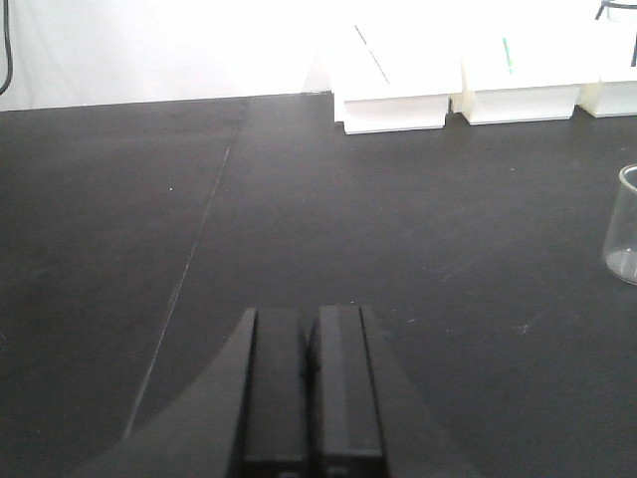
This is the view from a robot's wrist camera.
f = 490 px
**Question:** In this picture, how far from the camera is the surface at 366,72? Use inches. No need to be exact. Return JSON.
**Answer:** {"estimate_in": 26}

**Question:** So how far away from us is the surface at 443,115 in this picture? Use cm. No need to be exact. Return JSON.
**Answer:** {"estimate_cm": 63}

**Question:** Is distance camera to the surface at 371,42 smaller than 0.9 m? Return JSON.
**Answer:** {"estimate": true}

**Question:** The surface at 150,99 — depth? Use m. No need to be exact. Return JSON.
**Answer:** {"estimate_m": 0.84}

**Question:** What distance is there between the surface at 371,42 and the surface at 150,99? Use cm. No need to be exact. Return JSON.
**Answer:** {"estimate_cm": 40}

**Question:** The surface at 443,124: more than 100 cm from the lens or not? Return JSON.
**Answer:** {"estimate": false}

